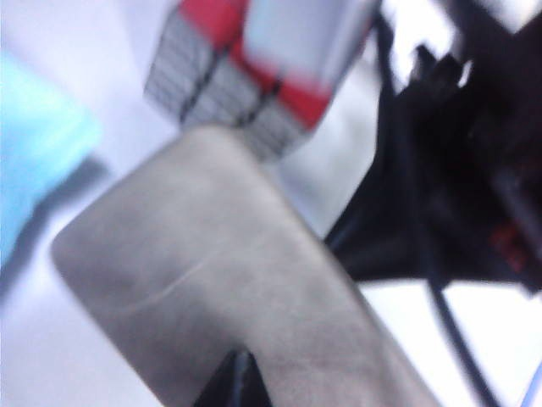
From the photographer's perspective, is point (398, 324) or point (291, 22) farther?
point (398, 324)

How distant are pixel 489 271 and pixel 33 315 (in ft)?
0.492

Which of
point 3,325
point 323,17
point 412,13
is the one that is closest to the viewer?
point 323,17

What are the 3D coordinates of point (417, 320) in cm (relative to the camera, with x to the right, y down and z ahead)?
(7.3, 6.2, 20.4)

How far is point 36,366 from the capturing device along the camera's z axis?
5.06 inches

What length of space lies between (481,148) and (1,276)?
156mm

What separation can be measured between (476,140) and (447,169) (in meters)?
0.012

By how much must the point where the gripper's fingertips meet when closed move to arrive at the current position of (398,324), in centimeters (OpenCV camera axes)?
(7.1, 2.4, 10.4)

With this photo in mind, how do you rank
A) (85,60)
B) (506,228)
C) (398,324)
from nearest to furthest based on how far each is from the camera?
(506,228), (85,60), (398,324)

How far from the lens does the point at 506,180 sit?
9.9 centimetres

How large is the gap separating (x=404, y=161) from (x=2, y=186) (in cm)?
11.6

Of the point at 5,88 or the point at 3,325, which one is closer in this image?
the point at 5,88

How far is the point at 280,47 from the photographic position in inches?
3.24

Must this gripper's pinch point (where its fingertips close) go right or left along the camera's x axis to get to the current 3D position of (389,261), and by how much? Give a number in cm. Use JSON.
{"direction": "right", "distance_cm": 4.9}

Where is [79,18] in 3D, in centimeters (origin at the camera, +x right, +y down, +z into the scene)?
(-8.0, -7.5, 15.5)

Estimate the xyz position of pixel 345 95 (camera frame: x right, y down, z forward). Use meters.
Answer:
(0.037, -0.060, 0.211)

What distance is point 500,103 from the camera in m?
0.105

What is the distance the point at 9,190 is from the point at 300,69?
0.089m

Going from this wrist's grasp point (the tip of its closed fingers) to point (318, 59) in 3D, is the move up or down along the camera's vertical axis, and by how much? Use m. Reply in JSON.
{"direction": "up", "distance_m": 0.068}

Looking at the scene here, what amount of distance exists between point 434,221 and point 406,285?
10.2cm

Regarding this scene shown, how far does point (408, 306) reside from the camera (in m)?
0.204

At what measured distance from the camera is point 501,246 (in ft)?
0.346

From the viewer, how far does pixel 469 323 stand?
0.725ft

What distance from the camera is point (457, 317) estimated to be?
218 mm

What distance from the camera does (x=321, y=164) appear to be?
0.196m

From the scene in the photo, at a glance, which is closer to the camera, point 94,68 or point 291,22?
point 291,22

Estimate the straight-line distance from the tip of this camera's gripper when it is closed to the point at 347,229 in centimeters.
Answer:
6.8
